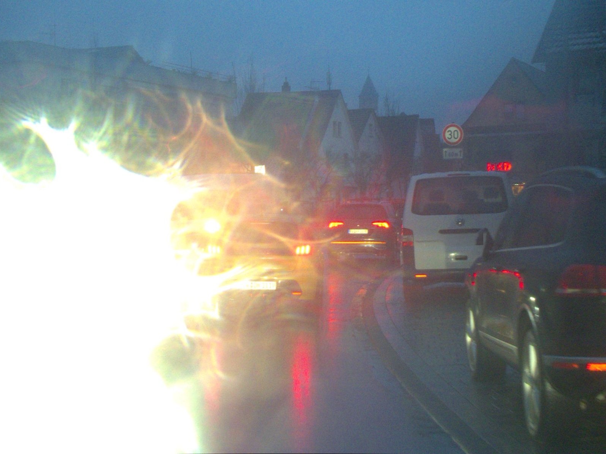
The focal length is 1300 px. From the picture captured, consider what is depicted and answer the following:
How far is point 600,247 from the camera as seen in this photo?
24.5ft

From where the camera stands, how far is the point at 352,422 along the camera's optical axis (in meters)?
9.33

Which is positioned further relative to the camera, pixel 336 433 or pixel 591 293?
pixel 336 433

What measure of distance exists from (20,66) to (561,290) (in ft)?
208

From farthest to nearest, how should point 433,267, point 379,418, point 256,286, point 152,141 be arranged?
point 152,141 > point 433,267 > point 256,286 > point 379,418

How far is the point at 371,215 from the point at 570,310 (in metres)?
26.4

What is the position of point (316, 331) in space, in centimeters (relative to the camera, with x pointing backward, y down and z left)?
(-1758, 141, -17)

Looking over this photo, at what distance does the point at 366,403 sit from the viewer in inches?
401

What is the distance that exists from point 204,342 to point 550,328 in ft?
34.3

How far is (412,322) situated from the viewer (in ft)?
54.5

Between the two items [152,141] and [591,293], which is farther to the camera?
[152,141]

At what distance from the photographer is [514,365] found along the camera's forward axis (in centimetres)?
1069

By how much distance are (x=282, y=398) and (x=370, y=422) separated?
8.20 meters

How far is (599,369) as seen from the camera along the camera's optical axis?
7258 mm

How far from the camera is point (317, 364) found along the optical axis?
17537mm

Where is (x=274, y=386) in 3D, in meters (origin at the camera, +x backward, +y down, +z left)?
(-17.50, 2.13, 0.38)

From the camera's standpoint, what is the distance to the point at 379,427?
9.17 meters

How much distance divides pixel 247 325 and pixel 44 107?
173 ft

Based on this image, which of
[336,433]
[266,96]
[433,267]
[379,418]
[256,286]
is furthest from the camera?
[266,96]

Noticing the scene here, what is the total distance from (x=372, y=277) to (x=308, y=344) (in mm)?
16381

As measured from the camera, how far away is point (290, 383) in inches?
688

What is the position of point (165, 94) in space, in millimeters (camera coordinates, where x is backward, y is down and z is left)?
(-79403, -8076, 8444)

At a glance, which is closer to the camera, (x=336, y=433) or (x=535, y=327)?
(x=535, y=327)
